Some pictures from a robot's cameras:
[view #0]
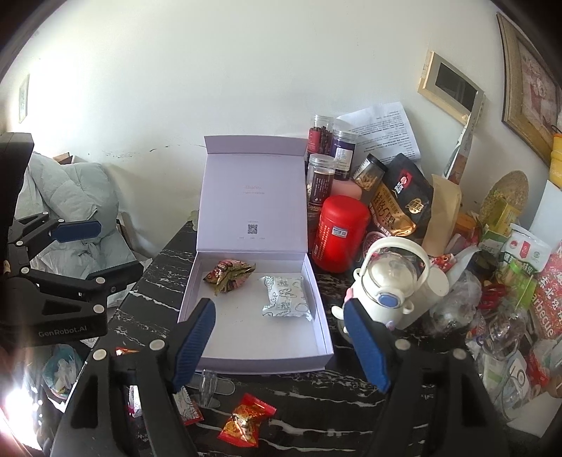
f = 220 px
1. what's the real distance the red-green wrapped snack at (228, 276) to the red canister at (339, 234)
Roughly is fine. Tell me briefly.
That's roughly 228 millimeters.
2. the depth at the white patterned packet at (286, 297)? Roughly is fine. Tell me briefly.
Around 346 millimeters.
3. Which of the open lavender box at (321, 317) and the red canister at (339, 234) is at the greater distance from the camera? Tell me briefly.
The red canister is the farther one.
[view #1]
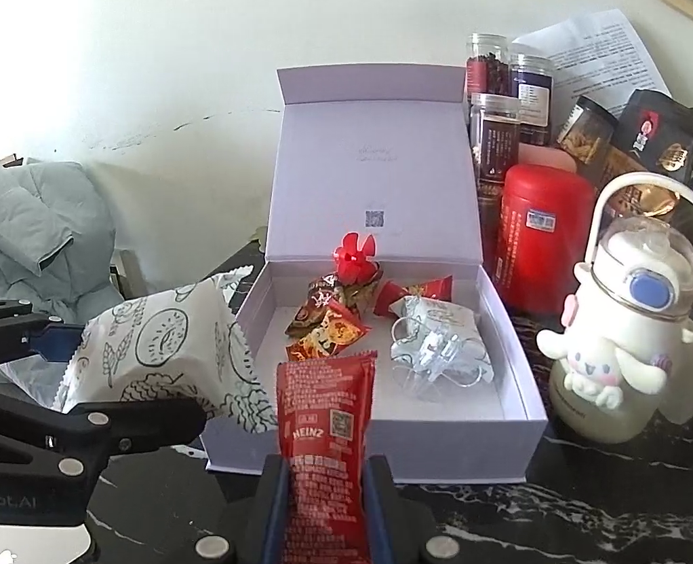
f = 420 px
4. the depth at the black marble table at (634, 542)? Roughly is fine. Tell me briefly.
It's 187 millimeters away.
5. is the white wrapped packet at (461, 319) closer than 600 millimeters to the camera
Yep
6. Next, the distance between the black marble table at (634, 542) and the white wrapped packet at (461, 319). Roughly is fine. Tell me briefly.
Best guess: 222 millimeters.
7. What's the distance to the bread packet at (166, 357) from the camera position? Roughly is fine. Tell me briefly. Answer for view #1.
I'd estimate 127 millimeters.
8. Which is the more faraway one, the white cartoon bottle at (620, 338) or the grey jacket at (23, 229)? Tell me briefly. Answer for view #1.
The grey jacket is more distant.
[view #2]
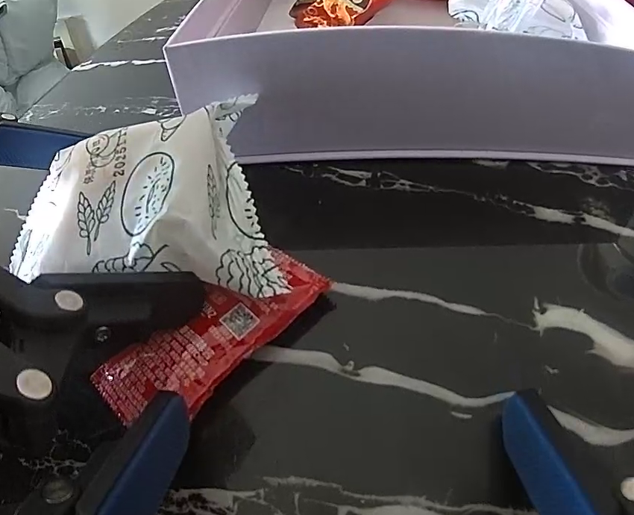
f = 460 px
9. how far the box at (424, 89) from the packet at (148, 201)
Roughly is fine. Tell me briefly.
I get 108 millimeters.
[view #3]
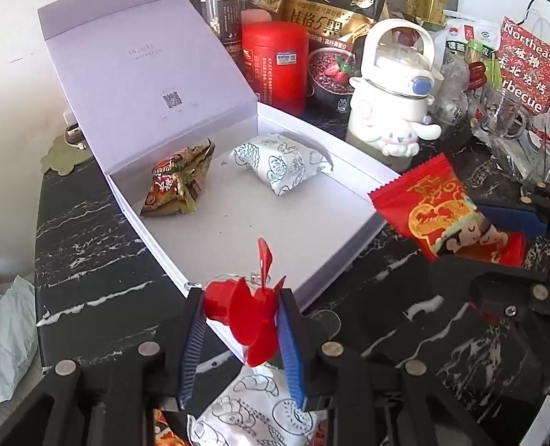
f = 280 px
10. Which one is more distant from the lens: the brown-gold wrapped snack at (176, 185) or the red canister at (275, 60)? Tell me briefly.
The red canister is the farther one.
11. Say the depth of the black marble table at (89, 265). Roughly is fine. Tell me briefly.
About 250 millimeters.
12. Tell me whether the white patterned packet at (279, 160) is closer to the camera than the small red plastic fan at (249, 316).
Nope
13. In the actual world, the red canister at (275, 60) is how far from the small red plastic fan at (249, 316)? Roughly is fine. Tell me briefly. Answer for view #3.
Close to 364 millimeters.
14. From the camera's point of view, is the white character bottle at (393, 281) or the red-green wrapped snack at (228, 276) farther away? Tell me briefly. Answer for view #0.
My answer is the red-green wrapped snack.
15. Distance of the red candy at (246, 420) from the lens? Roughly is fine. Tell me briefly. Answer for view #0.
Around 201 millimeters.
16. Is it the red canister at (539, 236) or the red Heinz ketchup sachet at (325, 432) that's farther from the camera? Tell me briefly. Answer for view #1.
Probably the red canister.
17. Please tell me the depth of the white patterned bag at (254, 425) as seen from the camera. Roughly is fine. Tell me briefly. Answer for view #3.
Somewhere near 139 millimeters.
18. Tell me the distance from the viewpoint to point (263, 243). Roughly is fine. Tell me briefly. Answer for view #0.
It's roughly 427 millimeters from the lens.
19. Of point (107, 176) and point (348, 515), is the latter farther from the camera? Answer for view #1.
Nope
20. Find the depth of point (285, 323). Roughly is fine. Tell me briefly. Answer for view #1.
That's 422 millimeters.
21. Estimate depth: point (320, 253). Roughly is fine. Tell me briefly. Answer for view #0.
Approximately 467 millimeters.
